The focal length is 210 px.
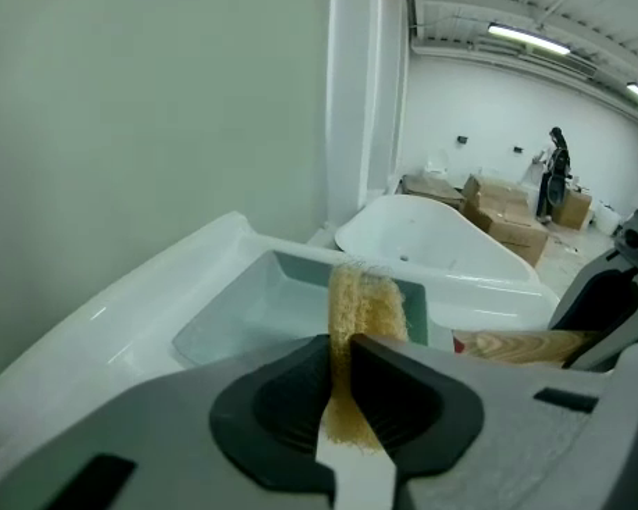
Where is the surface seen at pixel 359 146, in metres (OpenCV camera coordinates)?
(0.205, -0.561, 0.985)

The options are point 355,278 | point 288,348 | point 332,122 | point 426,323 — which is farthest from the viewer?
point 332,122

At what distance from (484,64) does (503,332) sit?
15.786 ft

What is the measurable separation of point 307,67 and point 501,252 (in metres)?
1.094

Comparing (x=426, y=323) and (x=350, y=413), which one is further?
(x=426, y=323)

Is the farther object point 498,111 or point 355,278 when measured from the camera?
point 498,111

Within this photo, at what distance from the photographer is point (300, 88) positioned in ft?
2.132

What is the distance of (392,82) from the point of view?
1.485m

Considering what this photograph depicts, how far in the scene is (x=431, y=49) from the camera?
2310 mm

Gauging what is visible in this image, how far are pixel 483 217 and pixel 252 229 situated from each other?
71.73 inches

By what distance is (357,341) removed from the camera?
0.321 feet

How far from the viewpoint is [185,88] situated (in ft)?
0.972

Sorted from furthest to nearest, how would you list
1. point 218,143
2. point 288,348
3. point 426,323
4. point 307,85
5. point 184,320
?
point 307,85, point 218,143, point 184,320, point 426,323, point 288,348

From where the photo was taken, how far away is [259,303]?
0.796 feet

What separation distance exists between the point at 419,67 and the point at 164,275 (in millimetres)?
4647

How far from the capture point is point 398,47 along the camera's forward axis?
129.9 cm

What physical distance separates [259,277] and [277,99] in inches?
23.37

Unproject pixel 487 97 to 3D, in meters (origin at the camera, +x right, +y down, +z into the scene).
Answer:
(3.077, -2.845, 2.536)

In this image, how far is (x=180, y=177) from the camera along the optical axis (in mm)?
356

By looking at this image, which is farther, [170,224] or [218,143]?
[218,143]

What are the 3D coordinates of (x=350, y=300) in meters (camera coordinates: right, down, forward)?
(0.018, 0.026, 0.117)

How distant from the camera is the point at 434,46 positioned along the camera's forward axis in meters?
2.265

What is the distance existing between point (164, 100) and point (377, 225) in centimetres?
122.8
